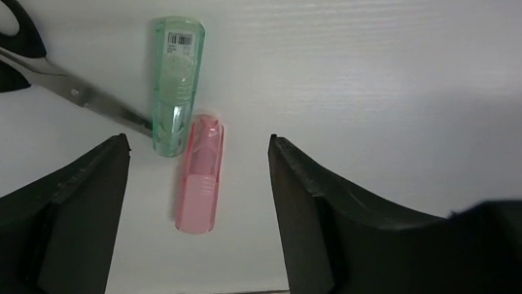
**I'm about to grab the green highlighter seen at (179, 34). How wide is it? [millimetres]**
23 millimeters

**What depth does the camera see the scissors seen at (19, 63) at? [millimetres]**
215 millimeters

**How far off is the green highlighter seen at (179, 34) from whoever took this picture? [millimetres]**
207 millimeters

